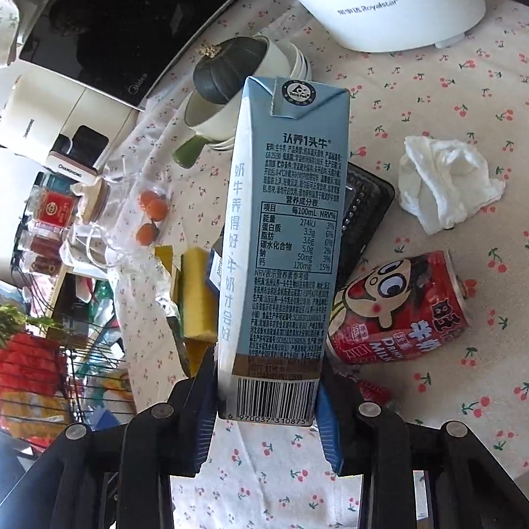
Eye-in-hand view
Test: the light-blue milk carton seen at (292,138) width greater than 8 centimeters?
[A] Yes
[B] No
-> B
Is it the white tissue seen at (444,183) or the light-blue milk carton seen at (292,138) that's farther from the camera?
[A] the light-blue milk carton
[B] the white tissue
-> B
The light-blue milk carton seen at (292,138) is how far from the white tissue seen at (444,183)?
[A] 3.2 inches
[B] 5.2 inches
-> B
